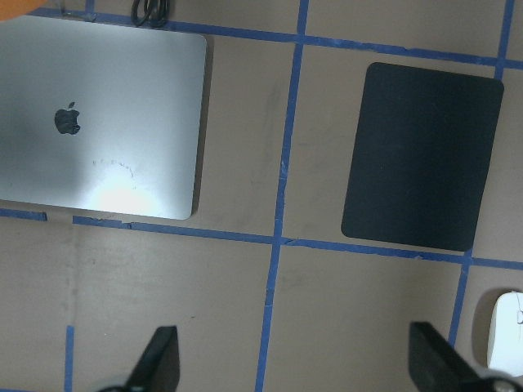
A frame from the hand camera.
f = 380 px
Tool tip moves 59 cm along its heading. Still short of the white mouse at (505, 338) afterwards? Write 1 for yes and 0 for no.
0
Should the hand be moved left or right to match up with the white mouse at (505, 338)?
Right.
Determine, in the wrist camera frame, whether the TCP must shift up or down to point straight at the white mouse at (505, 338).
Down.
